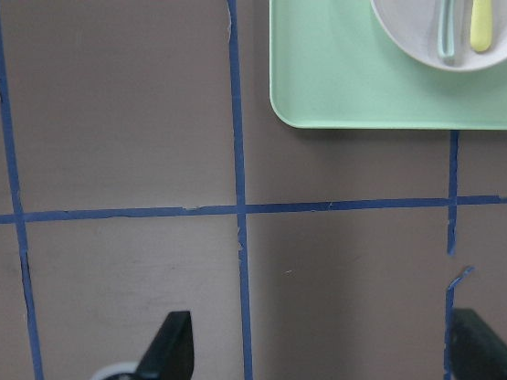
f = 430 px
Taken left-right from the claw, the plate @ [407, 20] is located 0.107 meters right.
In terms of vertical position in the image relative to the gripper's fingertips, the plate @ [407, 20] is further up.
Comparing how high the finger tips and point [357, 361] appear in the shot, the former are higher.
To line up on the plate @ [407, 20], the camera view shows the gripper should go up.
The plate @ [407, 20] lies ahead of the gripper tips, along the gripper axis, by 0.338 meters.
